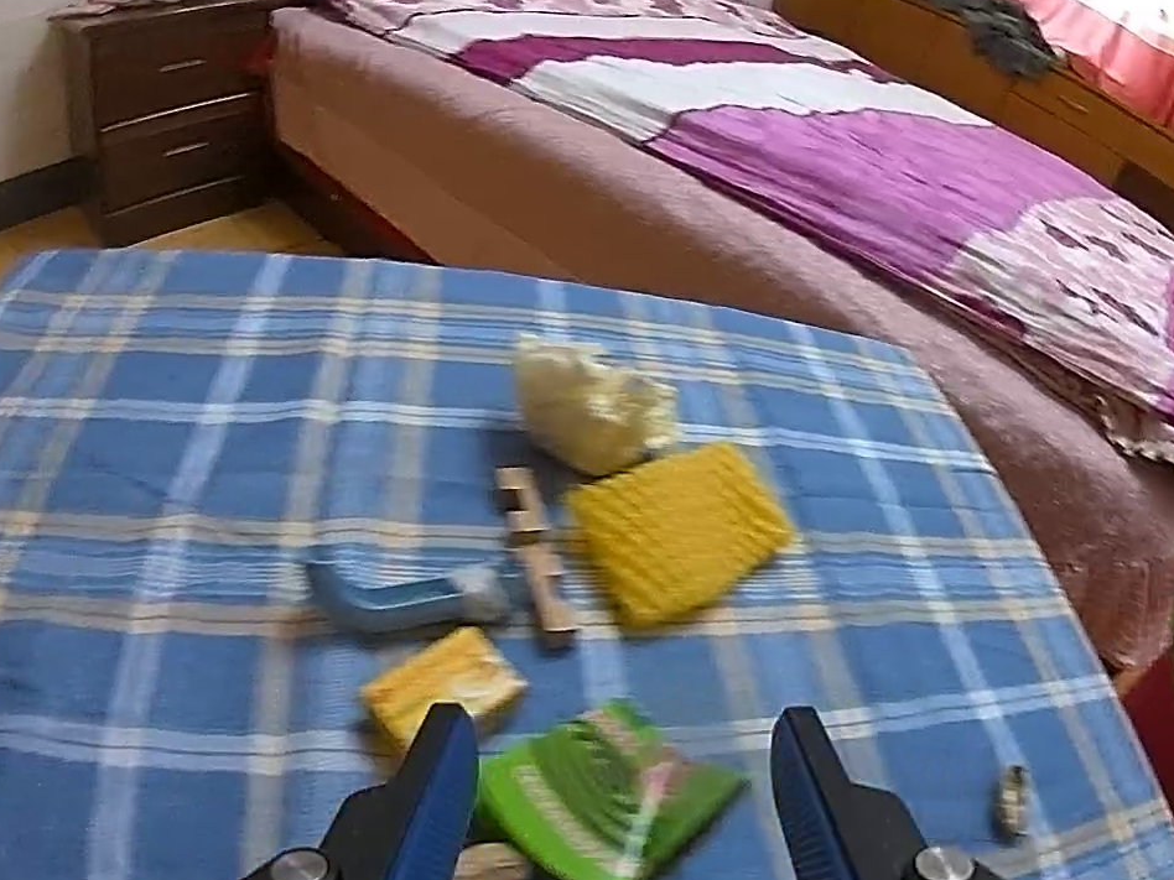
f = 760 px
If a card slides sideways across the lens and the crumpled wrapper @ (588, 404) is still visible after the blue tube is hidden, which side did the card come from, left or right?
left
Going left to right through the image, is the blue tube the first of the blue tube and the crumpled wrapper @ (588, 404) you would count?
yes
With y pointing up, when moving the mouse from the green wrapper @ (603, 800) to the blue tube, is the vertical offset negative or positive?
positive
Suppose the image is a map with north at the top. Is the green wrapper @ (603, 800) north of the blue tube?
no
